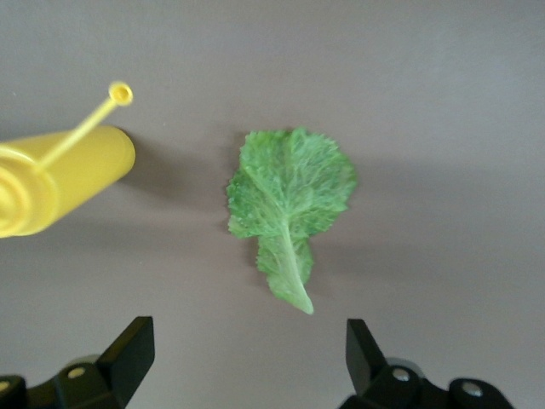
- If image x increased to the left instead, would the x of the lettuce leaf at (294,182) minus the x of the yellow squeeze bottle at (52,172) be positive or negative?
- negative
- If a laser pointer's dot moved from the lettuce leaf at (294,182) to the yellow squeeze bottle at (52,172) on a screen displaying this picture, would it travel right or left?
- left
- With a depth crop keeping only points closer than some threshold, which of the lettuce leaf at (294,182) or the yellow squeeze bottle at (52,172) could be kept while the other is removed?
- the yellow squeeze bottle
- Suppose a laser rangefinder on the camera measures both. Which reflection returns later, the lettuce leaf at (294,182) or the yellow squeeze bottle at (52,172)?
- the lettuce leaf
